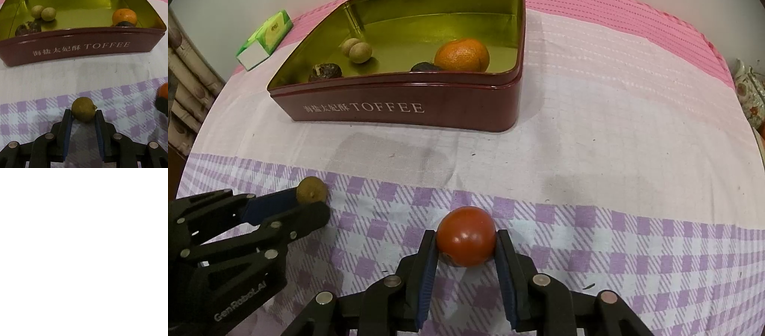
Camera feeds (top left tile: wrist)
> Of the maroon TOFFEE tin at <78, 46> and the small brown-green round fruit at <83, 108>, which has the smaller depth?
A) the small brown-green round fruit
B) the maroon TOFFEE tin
A
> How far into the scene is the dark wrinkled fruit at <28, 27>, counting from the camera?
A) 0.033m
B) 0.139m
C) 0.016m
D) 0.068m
B
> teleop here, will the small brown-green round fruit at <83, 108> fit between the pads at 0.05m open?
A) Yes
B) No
A
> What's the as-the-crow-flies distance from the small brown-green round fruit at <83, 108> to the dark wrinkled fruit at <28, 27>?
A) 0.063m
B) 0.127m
B
